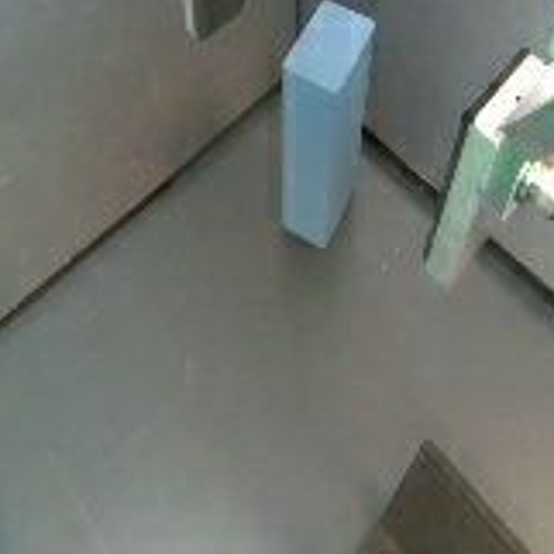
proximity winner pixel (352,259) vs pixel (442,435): pixel (442,435)
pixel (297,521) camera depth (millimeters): 275
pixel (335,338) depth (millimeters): 317
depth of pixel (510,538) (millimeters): 235
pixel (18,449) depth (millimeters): 292
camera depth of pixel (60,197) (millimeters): 325
